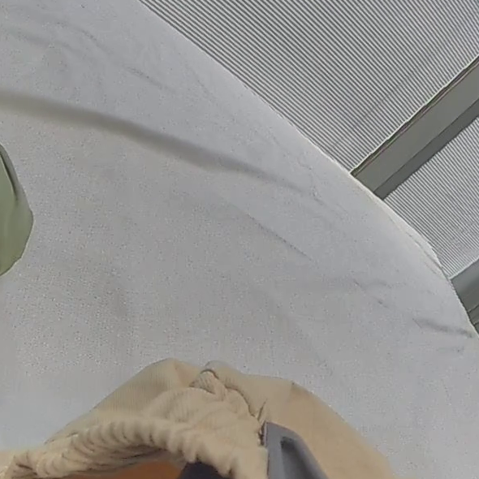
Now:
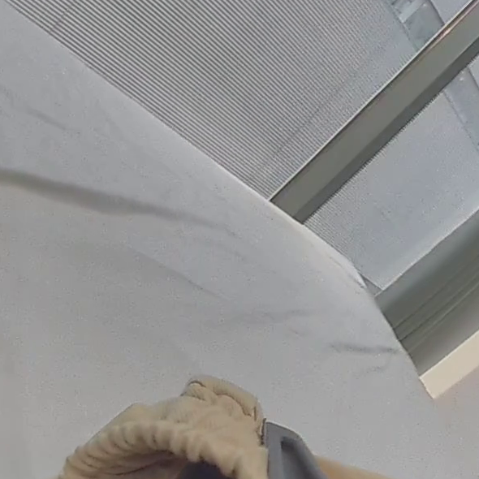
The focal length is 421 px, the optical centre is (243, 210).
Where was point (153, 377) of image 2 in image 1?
[253, 329]
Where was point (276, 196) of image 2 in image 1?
[356, 171]
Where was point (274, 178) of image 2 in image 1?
[352, 153]
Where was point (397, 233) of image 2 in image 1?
[476, 215]
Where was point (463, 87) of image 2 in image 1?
out of view
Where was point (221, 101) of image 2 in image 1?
[306, 70]
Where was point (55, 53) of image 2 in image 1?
[146, 15]
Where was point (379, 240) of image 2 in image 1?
[453, 225]
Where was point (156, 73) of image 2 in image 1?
[242, 40]
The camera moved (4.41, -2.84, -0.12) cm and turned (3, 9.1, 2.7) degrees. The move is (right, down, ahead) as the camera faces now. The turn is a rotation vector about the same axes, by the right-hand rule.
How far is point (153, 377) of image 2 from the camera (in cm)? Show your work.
Same point in image 1: (253, 329)
Lens distortion: too large to triangulate
Depth ≈ 42.4 cm
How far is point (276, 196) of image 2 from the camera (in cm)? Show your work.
Same point in image 1: (356, 171)
Lens distortion: small
Corrected for the turn = (356, 171) rotated by (-3, -9.1, -2.7) degrees = (285, 190)
Disparity in x = 285 − 276 = 9 px, too small to triangulate
Depth ≈ 163.2 cm
